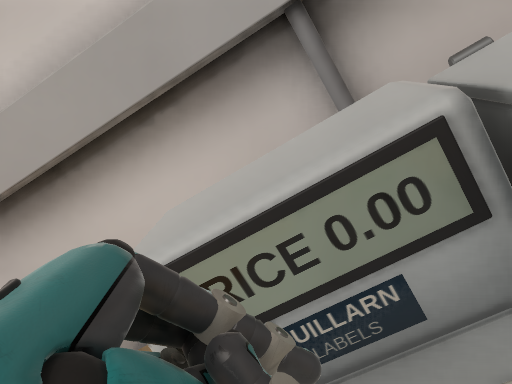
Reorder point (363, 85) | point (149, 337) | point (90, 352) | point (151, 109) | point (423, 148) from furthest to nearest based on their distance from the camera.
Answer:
1. point (151, 109)
2. point (363, 85)
3. point (423, 148)
4. point (149, 337)
5. point (90, 352)

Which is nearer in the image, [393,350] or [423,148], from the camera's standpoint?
[423,148]

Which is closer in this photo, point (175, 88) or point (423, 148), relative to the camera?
point (423, 148)

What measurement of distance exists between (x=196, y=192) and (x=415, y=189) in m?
0.28

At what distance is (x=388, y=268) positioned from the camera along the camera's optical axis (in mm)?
168

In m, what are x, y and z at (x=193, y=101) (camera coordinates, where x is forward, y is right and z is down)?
(0.384, -0.060, -0.087)

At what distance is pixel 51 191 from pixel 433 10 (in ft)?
1.34

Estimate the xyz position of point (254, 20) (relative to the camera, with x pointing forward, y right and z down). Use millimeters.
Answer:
(316, -1, -135)

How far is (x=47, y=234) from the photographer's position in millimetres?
442

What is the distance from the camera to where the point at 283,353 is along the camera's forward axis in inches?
3.96

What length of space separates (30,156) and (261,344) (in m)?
0.35

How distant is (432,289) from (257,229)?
7.8 centimetres

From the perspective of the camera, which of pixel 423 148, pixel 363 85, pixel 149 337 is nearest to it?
pixel 149 337

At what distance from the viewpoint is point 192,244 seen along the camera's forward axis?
175mm

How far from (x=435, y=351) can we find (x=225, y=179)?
0.478ft

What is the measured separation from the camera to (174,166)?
0.41 metres

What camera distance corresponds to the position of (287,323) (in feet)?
0.59

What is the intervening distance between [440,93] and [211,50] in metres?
0.22

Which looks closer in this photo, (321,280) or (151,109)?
(321,280)

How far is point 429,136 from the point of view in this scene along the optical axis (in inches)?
5.86

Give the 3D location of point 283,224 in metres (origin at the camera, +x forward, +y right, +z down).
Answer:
(0.164, 0.011, 0.013)

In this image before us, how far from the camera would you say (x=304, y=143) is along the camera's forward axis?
0.21 m

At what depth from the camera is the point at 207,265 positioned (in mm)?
173
